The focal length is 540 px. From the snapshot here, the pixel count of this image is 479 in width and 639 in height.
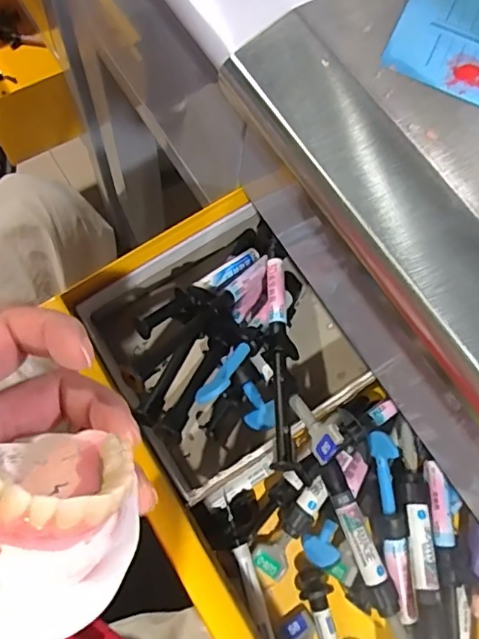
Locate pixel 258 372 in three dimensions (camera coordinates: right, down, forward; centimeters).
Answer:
(1.1, 2.9, 31.4)

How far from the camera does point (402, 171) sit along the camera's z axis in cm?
18.3

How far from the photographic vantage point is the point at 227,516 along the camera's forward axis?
0.312m

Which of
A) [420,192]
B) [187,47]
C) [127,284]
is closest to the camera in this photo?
[420,192]

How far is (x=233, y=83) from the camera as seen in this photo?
20.7 centimetres

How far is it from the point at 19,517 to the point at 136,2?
622 millimetres

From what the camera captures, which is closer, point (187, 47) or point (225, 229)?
point (225, 229)

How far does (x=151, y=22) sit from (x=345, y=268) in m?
0.481

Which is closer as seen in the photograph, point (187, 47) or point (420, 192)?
point (420, 192)

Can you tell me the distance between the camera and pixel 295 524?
1.039 ft

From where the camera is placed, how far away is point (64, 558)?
0.146 meters

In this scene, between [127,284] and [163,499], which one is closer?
[163,499]

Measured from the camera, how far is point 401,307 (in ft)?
0.594

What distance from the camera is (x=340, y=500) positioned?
302mm

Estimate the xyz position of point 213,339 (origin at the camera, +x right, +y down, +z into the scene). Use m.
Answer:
(-0.015, 0.009, 0.305)

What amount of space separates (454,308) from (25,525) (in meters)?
0.137

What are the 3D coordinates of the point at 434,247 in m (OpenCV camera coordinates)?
(0.064, -0.025, 0.177)

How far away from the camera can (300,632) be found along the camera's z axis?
1.008 feet

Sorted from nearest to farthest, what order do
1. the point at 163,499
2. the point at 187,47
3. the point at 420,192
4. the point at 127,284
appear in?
the point at 420,192 < the point at 163,499 < the point at 127,284 < the point at 187,47

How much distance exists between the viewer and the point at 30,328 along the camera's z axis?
191 mm

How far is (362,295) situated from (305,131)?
14.4 cm

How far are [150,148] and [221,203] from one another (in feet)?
1.060

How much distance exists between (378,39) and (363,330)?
164 millimetres
